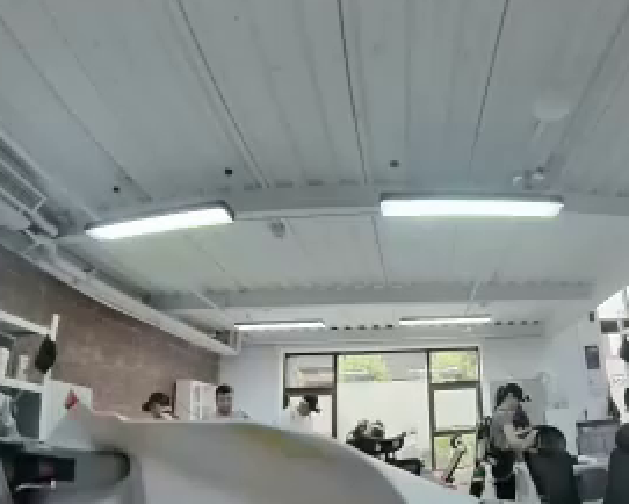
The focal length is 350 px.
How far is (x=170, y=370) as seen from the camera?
5243 millimetres

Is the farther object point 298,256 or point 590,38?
point 298,256

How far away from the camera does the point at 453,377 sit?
4789 millimetres

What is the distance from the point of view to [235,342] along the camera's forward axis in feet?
19.250

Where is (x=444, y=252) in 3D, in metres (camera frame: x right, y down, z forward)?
(1.216, -0.029, 3.266)

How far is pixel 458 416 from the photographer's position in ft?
14.934

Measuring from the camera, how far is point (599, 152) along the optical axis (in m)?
1.771

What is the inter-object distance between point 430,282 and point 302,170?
6.994ft

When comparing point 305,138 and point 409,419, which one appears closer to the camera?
point 305,138

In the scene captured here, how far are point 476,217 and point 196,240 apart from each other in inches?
100.24

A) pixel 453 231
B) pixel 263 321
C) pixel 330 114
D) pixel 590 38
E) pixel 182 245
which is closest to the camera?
pixel 590 38

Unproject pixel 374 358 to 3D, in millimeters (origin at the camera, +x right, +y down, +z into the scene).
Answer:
(855, 1628, 5283)

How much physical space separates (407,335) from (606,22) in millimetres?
4768

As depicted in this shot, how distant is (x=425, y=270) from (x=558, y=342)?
9.484 feet

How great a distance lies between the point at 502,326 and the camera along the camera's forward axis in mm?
4766

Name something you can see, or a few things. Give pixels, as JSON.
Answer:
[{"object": "cloth", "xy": [219, 479]}]

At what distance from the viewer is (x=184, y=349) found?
221.44 inches

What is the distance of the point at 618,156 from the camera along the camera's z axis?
68.35 inches
